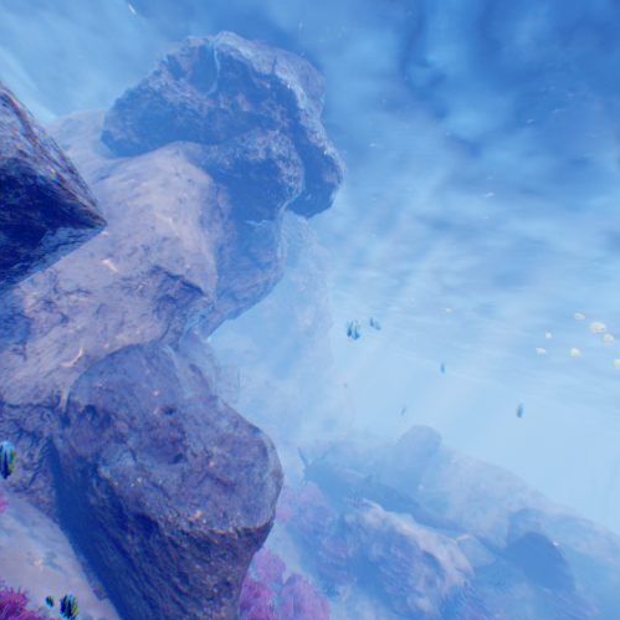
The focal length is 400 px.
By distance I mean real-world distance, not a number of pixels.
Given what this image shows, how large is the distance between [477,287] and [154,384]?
71.9 feet

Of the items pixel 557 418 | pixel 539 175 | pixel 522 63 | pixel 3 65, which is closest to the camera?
pixel 522 63

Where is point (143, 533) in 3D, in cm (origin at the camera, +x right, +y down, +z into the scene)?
(-211, 281, 519)

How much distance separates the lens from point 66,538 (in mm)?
5991

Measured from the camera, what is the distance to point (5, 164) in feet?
11.1

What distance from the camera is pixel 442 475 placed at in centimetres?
2160

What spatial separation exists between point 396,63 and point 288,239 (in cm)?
1053

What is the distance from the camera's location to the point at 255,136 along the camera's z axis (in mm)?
10347

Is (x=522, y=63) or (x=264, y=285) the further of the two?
(x=264, y=285)

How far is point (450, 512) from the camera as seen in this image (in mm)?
15245

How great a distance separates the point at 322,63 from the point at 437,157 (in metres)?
5.16

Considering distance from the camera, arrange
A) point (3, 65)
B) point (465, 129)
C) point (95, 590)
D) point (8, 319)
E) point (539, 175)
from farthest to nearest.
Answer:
point (3, 65)
point (539, 175)
point (465, 129)
point (8, 319)
point (95, 590)

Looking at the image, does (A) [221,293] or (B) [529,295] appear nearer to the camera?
(A) [221,293]

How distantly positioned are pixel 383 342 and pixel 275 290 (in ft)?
104

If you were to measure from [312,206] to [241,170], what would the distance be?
2.72 metres

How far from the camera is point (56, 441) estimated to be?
6.12m

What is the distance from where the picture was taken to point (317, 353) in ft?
97.4

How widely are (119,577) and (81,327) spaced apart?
403cm

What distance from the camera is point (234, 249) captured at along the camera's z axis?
12445mm

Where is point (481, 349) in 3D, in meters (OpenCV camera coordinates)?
(16.81, 3.77, 39.38)

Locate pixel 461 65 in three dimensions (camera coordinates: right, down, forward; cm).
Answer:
(395, -640, 1004)

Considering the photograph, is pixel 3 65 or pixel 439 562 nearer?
pixel 439 562

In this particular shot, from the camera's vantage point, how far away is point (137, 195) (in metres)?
8.98
